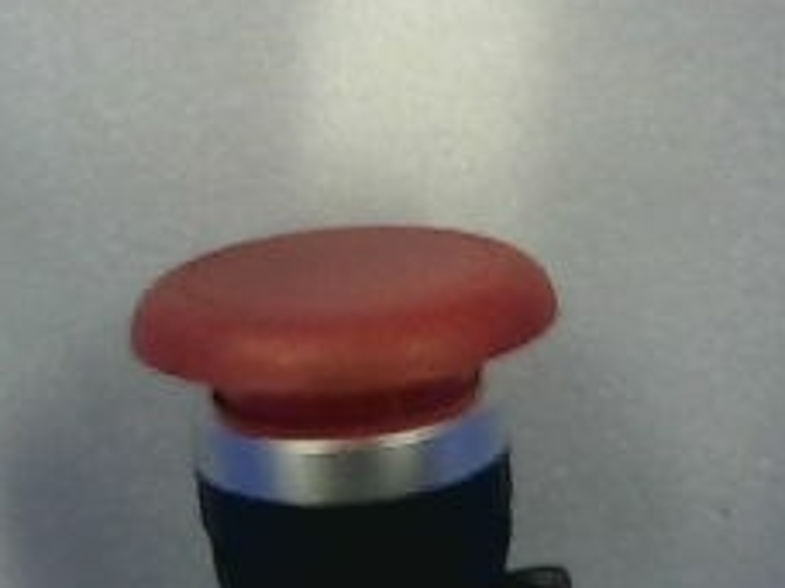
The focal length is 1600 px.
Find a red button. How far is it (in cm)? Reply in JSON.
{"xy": [321, 328], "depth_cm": 14.1}
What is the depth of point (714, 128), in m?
0.170
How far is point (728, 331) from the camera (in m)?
0.173
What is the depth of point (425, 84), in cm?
17.0
